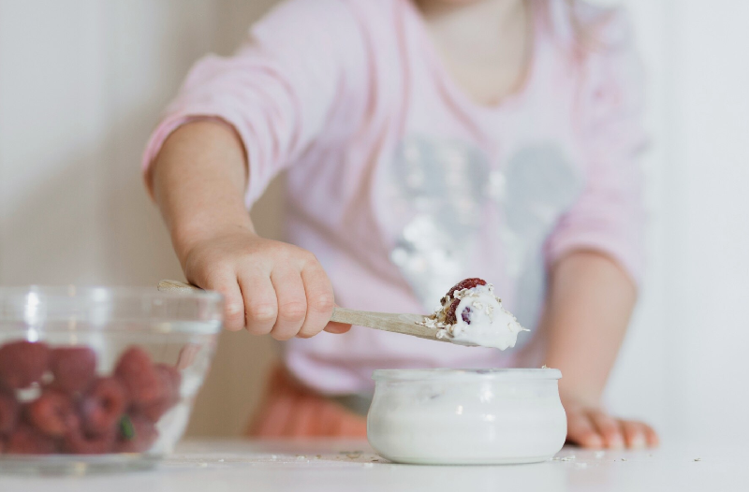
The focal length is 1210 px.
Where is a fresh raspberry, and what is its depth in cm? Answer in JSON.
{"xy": [139, 376], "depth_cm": 46.4}
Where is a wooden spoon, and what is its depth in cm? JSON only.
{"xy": [349, 316], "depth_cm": 57.4}
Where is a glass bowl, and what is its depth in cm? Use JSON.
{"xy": [466, 415], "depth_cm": 52.7}
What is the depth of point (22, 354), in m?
0.457
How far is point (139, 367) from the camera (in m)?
0.464
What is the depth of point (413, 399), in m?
0.536
